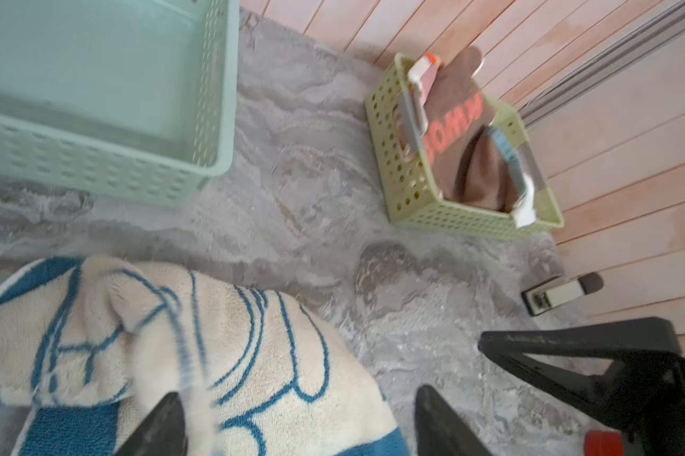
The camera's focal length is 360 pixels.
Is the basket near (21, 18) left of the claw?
Yes
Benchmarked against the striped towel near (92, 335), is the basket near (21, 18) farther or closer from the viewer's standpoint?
farther
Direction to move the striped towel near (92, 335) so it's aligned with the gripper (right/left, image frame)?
right
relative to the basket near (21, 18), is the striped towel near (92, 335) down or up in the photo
down
